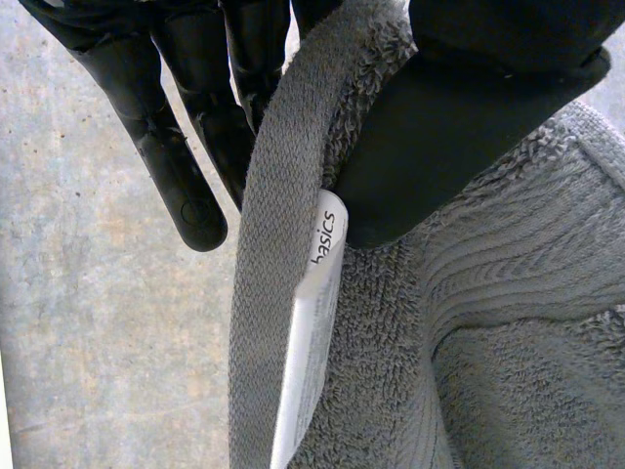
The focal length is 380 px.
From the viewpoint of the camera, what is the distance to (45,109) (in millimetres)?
581

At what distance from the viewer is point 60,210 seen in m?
0.58

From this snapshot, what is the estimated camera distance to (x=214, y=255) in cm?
61.4

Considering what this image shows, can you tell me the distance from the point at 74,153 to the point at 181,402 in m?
0.42

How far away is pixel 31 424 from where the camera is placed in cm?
55.2

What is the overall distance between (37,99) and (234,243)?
37.0cm

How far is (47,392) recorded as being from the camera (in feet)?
1.83

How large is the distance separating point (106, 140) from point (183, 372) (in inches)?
15.02

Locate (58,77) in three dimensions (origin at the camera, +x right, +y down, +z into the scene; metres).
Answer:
(-0.394, -0.247, 0.586)

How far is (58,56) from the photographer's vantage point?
0.59 metres

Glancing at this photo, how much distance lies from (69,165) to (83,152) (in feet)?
0.09

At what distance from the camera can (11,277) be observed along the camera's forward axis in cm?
56.0

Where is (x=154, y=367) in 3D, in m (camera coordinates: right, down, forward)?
(-0.244, 0.200, 0.586)

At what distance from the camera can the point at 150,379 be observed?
0.58 meters

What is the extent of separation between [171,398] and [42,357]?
0.644ft

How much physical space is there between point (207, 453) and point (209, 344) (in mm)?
167

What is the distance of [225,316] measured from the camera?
61.0cm

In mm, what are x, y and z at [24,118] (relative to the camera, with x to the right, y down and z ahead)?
(-437, -180, 575)
